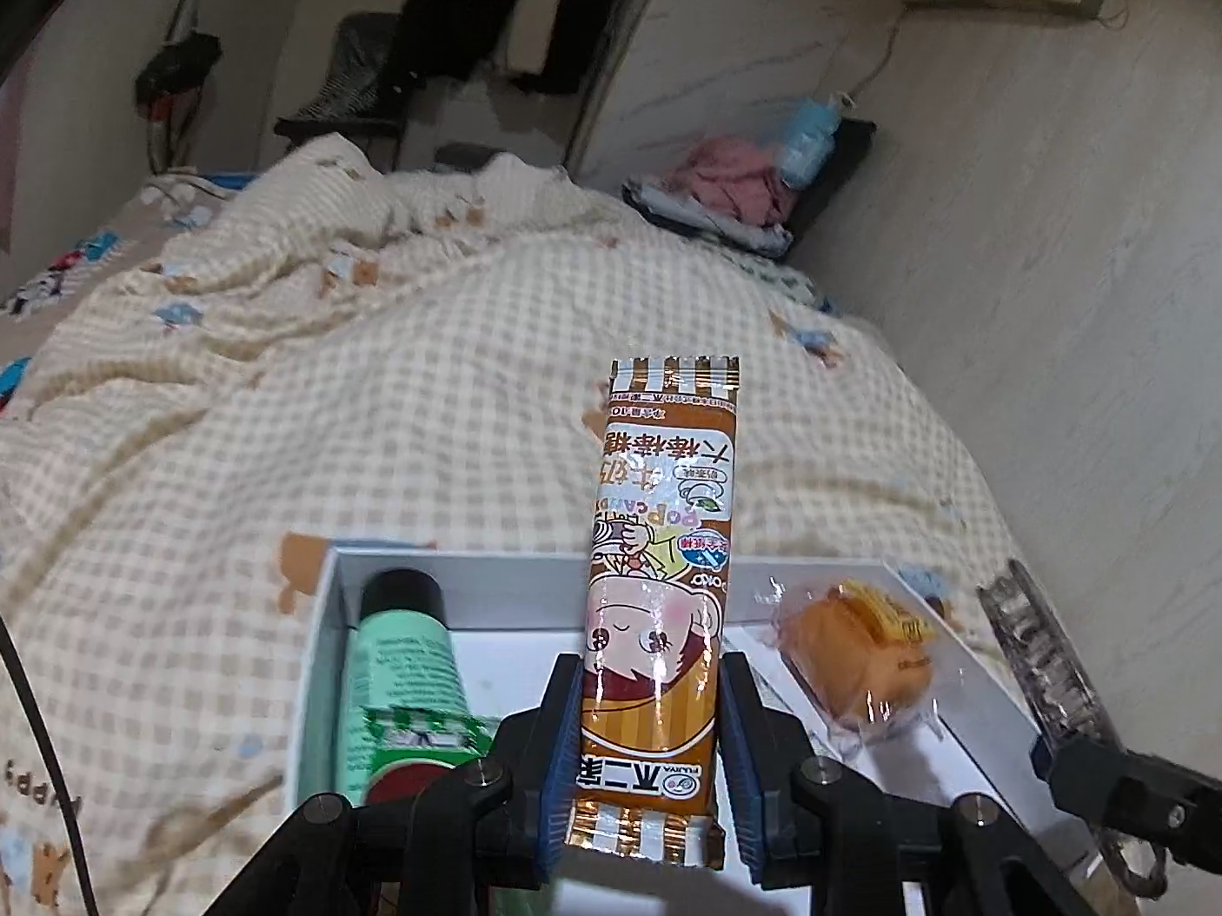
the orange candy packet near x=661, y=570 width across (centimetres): 3
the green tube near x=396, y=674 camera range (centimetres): 14
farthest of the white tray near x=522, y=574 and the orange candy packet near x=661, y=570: white tray
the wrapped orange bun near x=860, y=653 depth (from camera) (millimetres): 206
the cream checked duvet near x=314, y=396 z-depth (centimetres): 25
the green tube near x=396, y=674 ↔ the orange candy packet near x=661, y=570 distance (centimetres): 9
